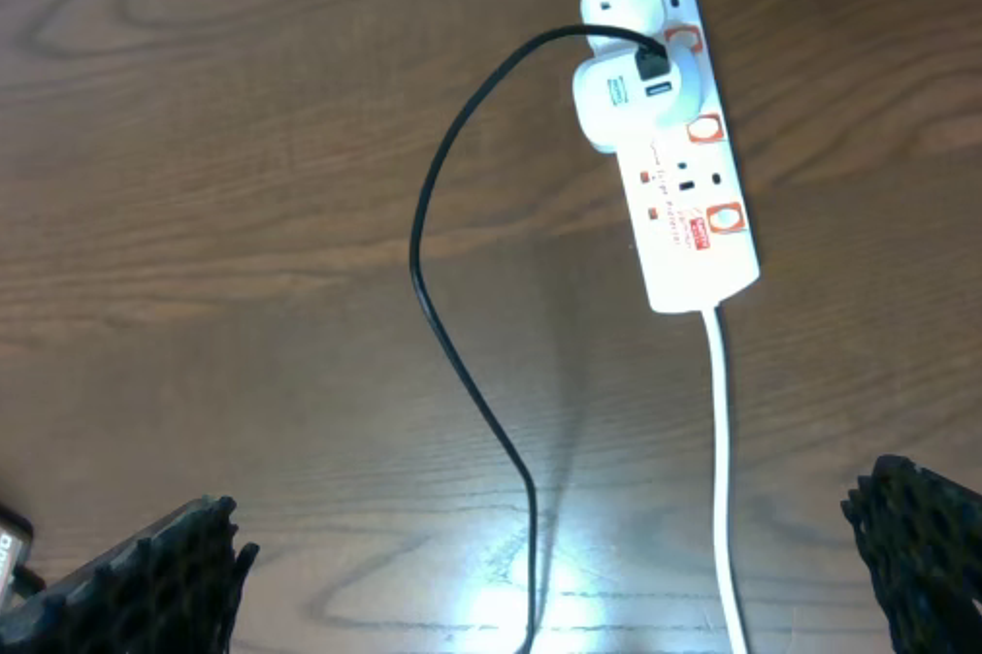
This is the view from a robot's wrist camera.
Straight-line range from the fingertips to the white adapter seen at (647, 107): 0.291 m.
